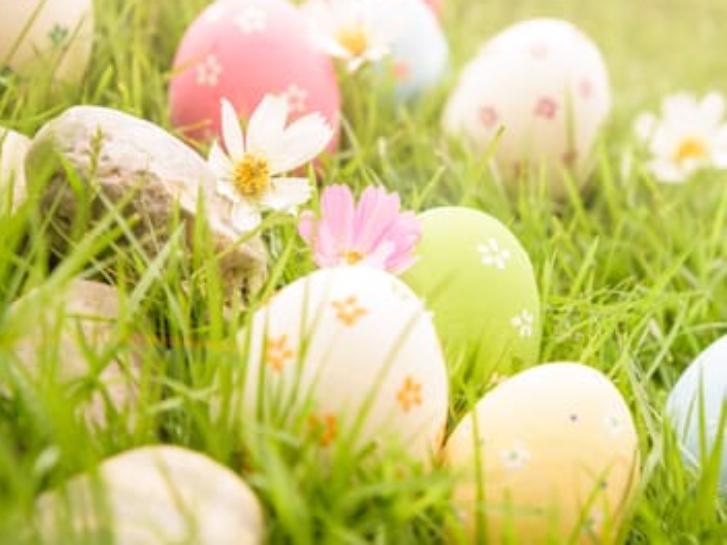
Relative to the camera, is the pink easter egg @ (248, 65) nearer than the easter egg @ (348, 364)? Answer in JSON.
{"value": false}

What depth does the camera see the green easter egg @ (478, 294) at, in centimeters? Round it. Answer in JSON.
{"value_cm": 43}

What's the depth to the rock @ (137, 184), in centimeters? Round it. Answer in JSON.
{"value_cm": 40}

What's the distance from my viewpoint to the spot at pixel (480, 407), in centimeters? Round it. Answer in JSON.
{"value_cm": 40}

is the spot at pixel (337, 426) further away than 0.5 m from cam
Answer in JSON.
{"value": false}

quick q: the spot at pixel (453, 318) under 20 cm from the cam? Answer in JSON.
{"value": false}

